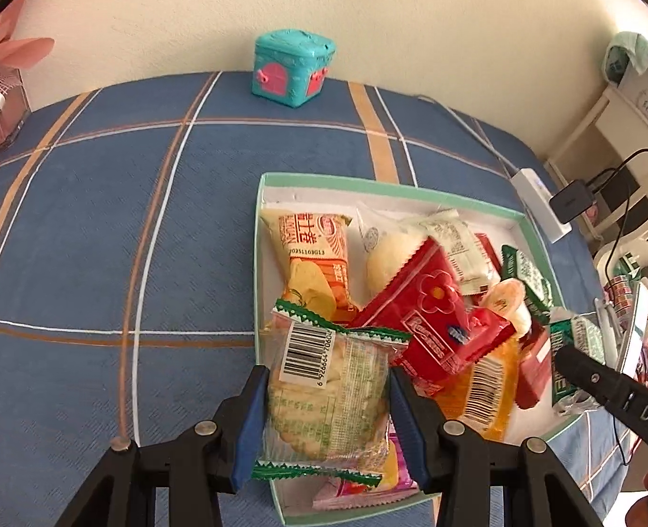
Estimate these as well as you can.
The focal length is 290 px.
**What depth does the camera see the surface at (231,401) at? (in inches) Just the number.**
3

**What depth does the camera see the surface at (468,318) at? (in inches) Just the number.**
5

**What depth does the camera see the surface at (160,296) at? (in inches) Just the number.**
7

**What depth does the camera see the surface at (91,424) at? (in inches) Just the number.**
5

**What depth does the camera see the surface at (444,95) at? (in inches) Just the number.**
16

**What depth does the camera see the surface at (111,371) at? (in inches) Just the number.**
6

